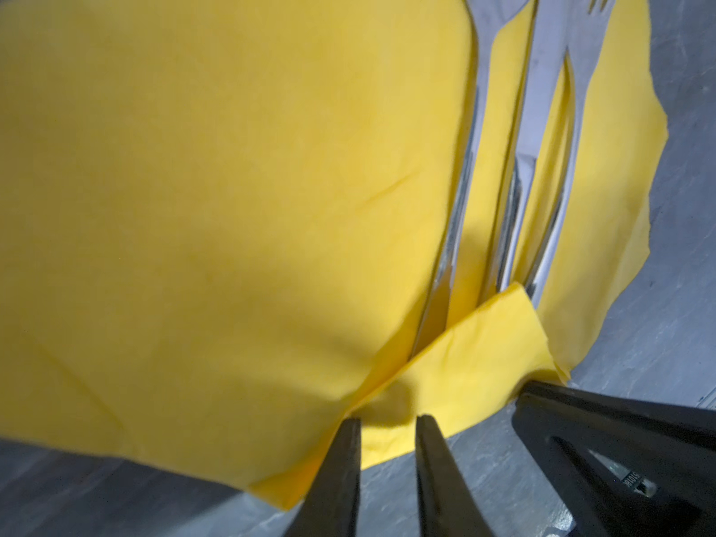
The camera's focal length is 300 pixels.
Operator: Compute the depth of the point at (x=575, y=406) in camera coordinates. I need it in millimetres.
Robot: The point at (x=575, y=406) sits about 111 millimetres away.
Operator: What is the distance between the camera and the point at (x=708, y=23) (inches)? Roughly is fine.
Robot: The depth is 5 inches.
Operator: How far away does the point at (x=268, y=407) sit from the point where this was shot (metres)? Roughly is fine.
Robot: Its depth is about 0.08 metres.
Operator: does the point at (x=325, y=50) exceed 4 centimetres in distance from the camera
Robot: yes
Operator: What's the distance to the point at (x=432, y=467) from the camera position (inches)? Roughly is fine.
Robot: 3 inches or so.
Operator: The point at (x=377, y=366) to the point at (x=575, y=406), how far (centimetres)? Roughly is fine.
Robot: It comes to 8 centimetres.
